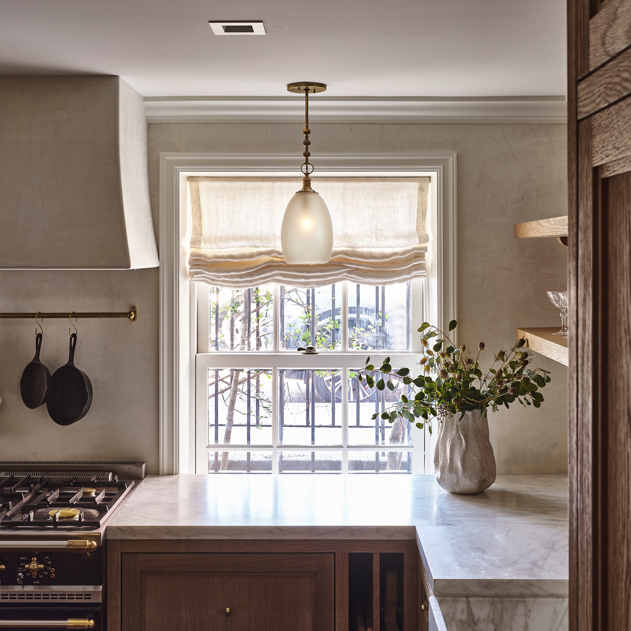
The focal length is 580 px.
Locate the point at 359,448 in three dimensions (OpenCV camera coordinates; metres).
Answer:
(0.19, 0.56, 2.44)

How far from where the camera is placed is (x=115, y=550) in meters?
1.77

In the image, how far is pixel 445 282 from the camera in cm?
225

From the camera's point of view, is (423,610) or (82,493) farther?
(82,493)

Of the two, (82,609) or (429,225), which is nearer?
(82,609)

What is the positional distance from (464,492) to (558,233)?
0.95m

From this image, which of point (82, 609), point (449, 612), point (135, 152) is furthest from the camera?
point (135, 152)

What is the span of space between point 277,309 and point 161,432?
2.24ft

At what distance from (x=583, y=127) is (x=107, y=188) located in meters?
1.57

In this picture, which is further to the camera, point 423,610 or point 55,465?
point 55,465

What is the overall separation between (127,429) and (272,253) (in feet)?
2.98

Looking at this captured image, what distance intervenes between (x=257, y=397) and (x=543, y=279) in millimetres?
1253

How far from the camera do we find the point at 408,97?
212cm

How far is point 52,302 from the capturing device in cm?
224

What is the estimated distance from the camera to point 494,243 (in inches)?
88.4

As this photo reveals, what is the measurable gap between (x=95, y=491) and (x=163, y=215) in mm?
1051

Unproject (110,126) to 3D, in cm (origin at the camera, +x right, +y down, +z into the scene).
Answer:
(-69, -63, 193)

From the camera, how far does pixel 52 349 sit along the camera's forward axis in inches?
88.7

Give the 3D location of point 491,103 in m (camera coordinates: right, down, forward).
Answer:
(0.66, -0.79, 2.16)

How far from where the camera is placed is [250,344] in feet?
8.07

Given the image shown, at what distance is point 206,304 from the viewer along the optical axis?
8.04ft

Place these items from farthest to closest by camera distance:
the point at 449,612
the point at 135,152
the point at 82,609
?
the point at 135,152 → the point at 82,609 → the point at 449,612

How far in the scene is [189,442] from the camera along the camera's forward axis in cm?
239
